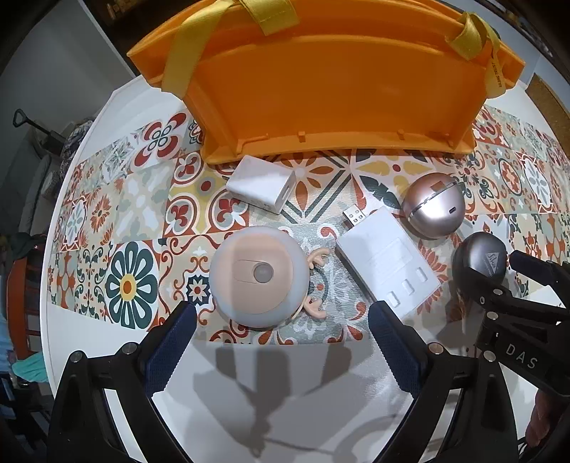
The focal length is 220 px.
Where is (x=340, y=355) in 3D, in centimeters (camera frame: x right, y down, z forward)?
(4.3, 8.3, 14.2)

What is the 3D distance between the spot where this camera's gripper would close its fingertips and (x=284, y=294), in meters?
0.004

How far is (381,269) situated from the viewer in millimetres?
138

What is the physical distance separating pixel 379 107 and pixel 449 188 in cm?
8.5

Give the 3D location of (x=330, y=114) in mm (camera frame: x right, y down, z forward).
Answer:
(39, -104, 154)

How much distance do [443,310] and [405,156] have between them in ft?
0.48

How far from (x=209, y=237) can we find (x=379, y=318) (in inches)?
5.86

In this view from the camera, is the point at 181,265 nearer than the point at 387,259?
No

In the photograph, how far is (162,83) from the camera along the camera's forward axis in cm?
9.7

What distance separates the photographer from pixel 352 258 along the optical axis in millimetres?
144

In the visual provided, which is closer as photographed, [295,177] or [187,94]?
[187,94]

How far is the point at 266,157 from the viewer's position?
199 millimetres

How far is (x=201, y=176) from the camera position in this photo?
0.21 m

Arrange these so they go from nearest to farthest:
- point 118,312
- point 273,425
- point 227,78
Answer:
1. point 227,78
2. point 273,425
3. point 118,312

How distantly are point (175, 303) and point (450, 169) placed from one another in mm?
296

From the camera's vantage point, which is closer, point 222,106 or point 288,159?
point 222,106

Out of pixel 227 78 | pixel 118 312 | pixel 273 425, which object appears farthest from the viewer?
pixel 118 312

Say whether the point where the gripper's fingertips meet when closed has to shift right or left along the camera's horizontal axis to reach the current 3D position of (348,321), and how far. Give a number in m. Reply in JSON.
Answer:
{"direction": "right", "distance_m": 0.048}

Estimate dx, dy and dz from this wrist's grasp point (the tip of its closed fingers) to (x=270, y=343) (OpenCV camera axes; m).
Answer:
(-0.009, 0.042, 0.022)

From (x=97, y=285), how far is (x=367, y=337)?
297 mm

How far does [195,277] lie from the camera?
6.94 inches

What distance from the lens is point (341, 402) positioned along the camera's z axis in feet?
0.43

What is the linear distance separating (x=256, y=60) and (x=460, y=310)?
0.24m

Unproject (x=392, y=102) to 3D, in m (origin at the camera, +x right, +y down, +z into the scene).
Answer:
(0.086, -0.110, 0.131)

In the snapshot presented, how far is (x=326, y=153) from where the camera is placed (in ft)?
0.62

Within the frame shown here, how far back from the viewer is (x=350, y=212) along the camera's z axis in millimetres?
155

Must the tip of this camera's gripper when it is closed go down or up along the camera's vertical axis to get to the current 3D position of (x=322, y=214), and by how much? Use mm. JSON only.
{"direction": "up", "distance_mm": 57}
